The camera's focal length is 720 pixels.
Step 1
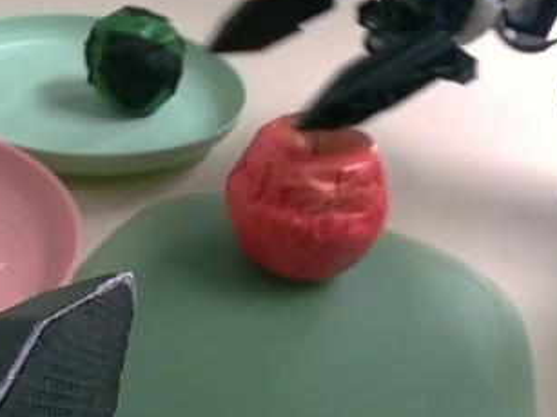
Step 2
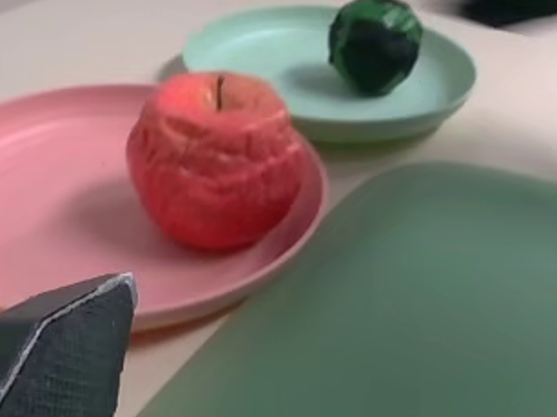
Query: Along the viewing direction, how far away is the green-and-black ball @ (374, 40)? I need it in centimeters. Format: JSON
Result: {"answer_cm": 43.9}
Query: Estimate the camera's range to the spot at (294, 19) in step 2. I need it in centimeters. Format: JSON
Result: {"answer_cm": 54.0}
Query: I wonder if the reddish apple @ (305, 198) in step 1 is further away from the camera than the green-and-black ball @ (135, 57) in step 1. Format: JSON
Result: {"answer": false}
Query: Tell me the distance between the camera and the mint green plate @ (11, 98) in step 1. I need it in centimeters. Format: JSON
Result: {"answer_cm": 43.6}
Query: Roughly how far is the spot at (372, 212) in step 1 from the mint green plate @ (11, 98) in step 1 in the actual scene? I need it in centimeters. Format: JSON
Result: {"answer_cm": 24.2}
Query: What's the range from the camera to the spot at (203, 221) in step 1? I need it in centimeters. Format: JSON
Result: {"answer_cm": 36.8}
